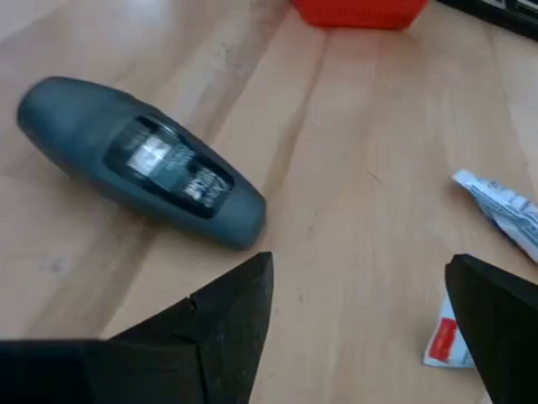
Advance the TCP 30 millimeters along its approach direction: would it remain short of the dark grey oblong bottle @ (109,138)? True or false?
true
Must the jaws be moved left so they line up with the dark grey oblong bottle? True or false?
true
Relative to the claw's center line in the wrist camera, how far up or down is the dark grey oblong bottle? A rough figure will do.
up 29 millimeters
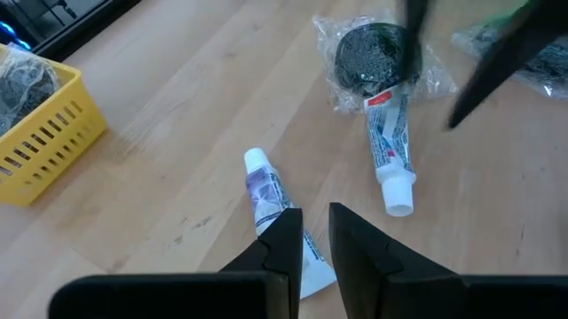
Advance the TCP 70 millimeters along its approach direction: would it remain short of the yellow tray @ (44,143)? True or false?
true
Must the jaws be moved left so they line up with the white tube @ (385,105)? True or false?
false
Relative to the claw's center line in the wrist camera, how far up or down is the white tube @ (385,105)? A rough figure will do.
up 24 millimeters
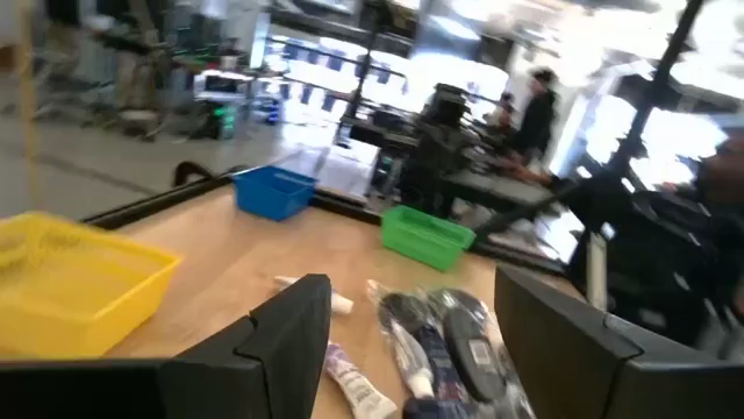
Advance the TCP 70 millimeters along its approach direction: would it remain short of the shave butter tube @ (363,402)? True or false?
true
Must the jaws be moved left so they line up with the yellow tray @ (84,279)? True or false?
true
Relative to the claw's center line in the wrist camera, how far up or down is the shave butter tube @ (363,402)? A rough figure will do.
down 194 millimeters
